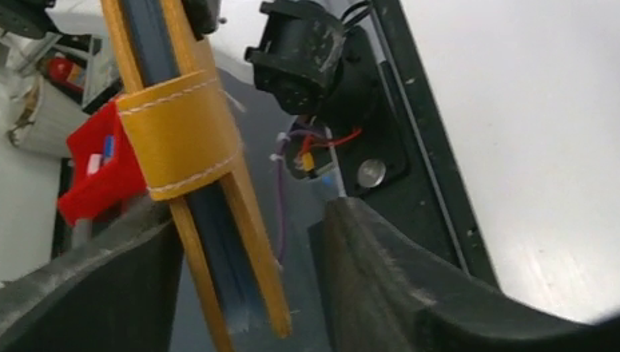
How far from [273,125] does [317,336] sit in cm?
25.5

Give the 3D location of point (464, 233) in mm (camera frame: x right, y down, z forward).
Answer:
(123, 45, 480)

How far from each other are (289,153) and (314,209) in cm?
7.7

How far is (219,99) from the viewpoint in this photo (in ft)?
0.390

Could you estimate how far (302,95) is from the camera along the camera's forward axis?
50.5cm

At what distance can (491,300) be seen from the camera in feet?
0.267

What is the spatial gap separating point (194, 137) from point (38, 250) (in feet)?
9.022

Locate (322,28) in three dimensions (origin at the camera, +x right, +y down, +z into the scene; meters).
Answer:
(0.010, -0.127, 0.492)

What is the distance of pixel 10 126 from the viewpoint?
104.65 inches

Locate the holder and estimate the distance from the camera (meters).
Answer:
[215, 254], 0.120 meters

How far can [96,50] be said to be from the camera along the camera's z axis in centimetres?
114.5

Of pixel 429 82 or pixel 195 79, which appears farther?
pixel 429 82

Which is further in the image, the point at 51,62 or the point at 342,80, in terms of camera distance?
the point at 51,62

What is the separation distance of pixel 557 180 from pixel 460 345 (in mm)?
422

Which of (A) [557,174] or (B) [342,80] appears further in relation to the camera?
(B) [342,80]

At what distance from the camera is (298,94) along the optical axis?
1.659 feet

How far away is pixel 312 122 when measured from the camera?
0.624 m

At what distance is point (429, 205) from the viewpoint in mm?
507
